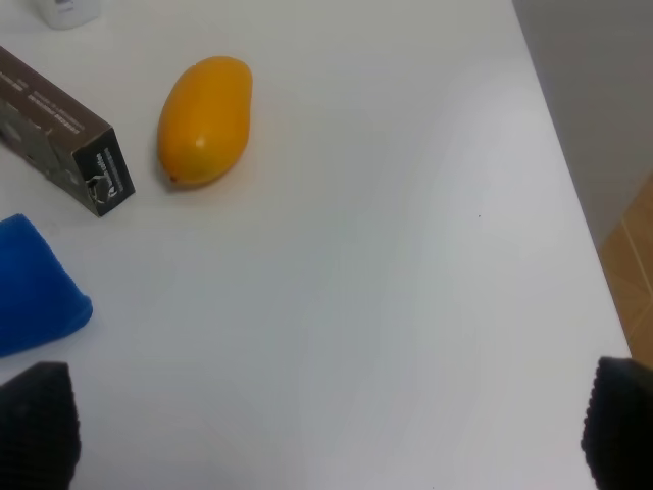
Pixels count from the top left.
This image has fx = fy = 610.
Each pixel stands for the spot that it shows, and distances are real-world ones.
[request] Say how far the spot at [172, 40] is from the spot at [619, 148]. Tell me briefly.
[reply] Around 69.8 cm, point to point.
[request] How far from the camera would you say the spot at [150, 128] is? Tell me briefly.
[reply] 51.0 cm or so.
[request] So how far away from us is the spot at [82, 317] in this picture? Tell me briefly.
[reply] Looks like 38.9 cm.
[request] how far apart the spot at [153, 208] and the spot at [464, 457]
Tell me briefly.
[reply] Estimated: 27.7 cm.
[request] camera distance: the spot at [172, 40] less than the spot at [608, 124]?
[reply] Yes.
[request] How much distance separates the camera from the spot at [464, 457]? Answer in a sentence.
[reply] The depth is 35.7 cm.
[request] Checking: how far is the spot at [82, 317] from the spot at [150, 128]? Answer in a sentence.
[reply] I get 18.7 cm.
